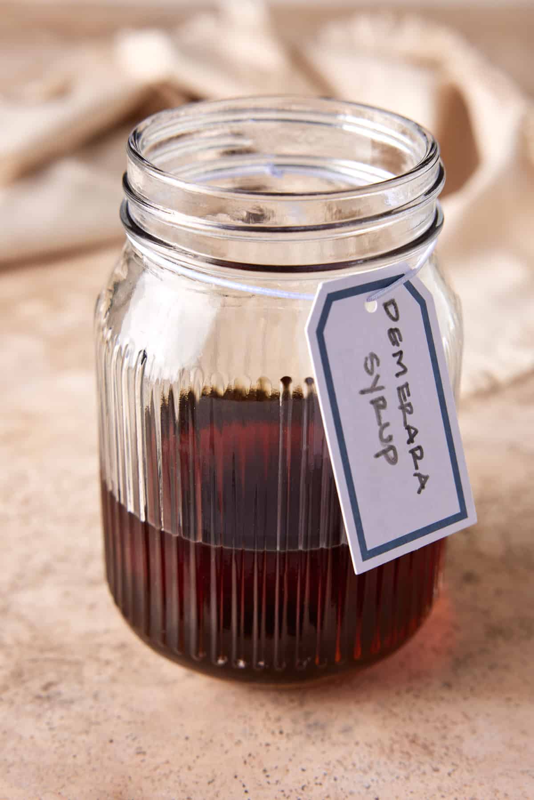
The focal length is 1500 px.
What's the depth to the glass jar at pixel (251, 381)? 0.32 m
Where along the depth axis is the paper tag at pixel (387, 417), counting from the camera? 0.31 m
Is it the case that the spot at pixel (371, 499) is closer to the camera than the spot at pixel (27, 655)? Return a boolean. true
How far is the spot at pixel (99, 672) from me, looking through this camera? 0.35 m
